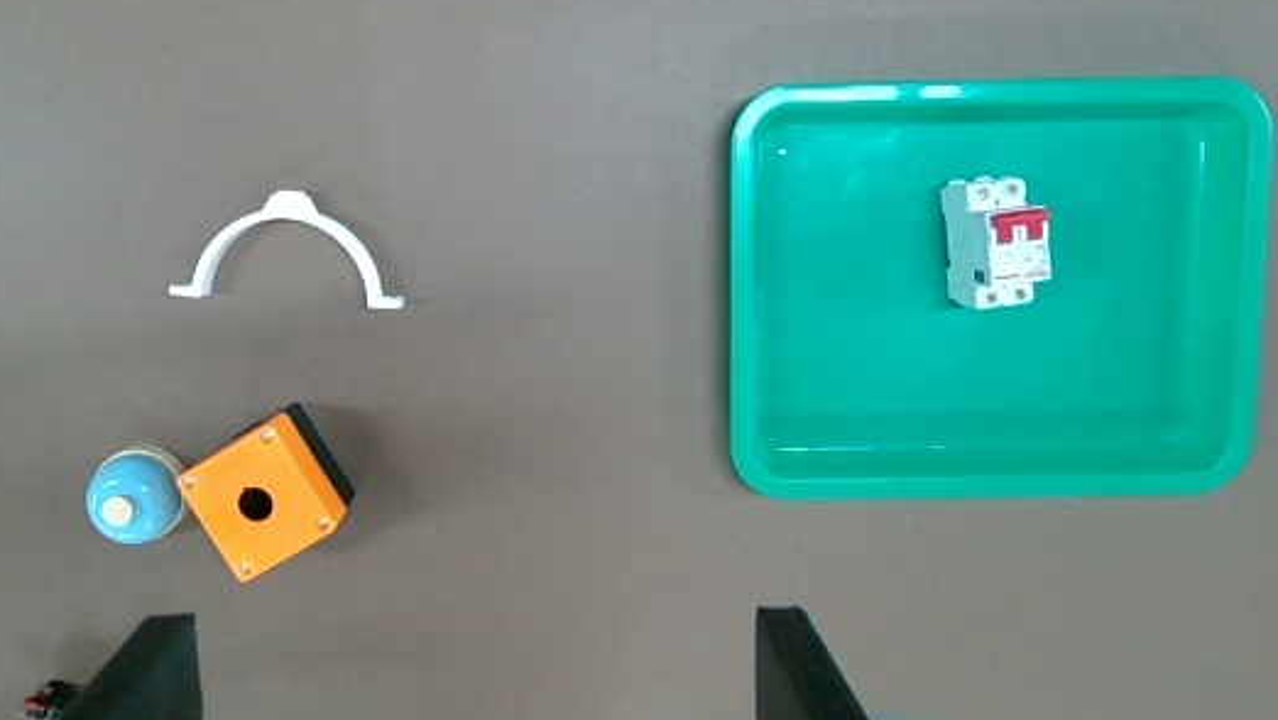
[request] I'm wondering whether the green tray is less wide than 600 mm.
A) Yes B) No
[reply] A
